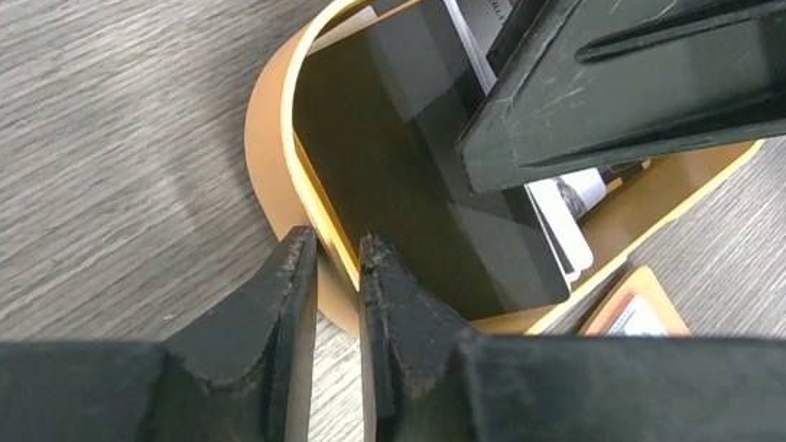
If the hand keeps moving straight where it points, how far until the fingertips are level with the tan tray at [679, 179]?
5.2 centimeters.
Is the tan tray at [679, 179] sitting left or right of the fingertips?
Right.
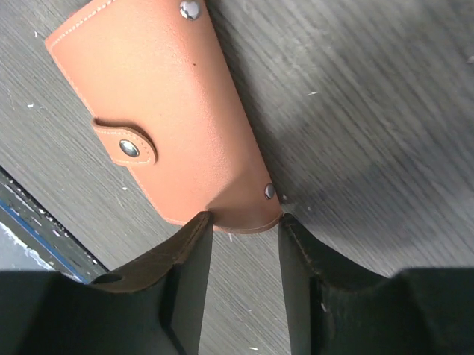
If the hand keeps moving straight where it points, how far until the fingertips are level with the card holder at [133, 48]?
2.2 centimeters.
Is the card holder sitting left or right of the fingertips?
Left.
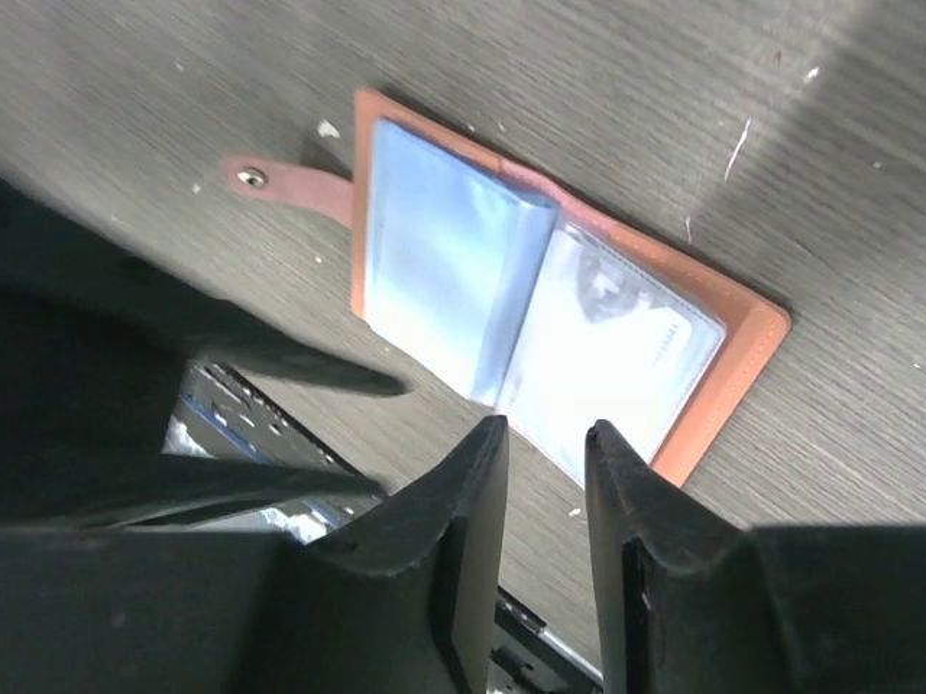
If the hand keeps moving straight where it points, how far until the fingertips are level with the card holder at [457, 224]?
8.7 centimeters.
Is the card holder at [457, 224] sitting left or right of the fingertips?
Left.
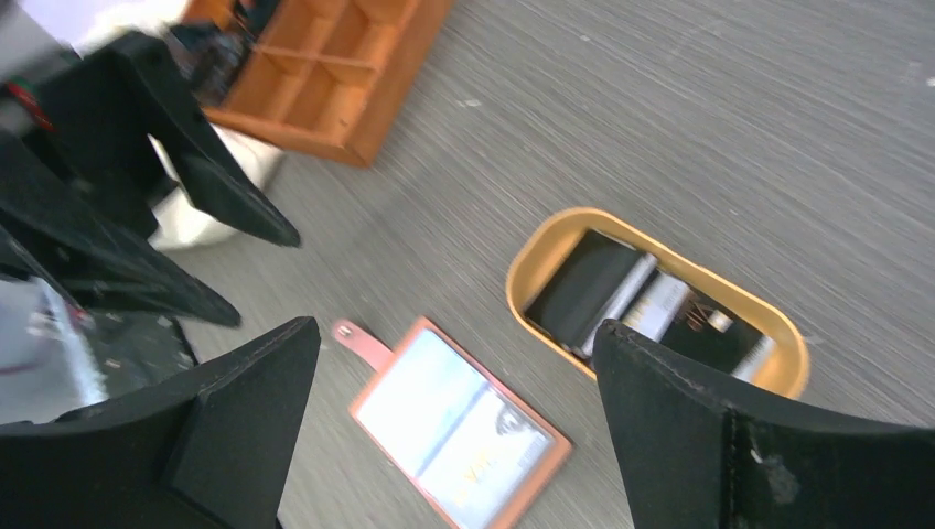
If the hand keeps moving straight where it points, how far until the fingertips are level with the oval tray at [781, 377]?
5.6 centimeters.
Is the oval tray sitting left or right of the fingertips?
Right.
